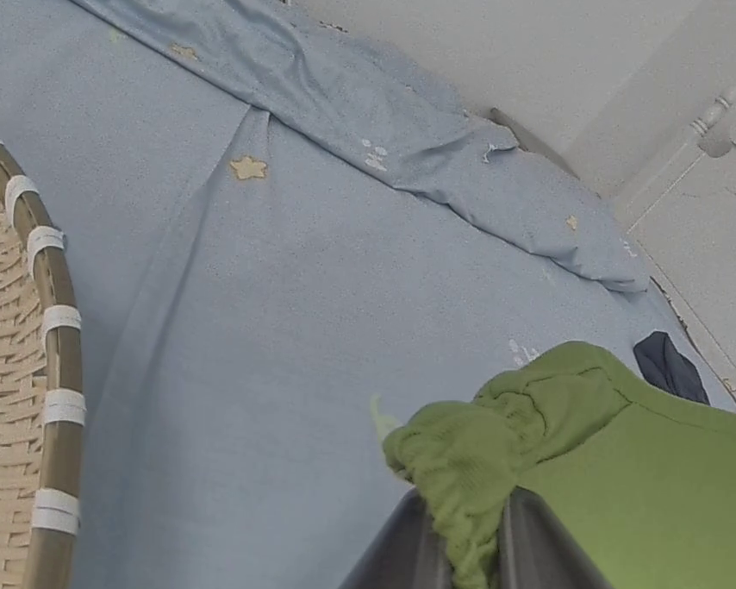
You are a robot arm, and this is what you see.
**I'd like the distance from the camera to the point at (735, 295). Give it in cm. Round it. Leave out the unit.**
84

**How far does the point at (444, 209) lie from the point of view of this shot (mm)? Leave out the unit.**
549

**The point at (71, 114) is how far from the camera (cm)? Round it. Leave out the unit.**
28

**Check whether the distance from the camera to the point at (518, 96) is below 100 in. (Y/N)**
Y

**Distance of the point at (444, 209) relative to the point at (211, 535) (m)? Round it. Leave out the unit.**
0.46

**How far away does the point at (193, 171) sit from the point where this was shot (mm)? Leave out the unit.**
321

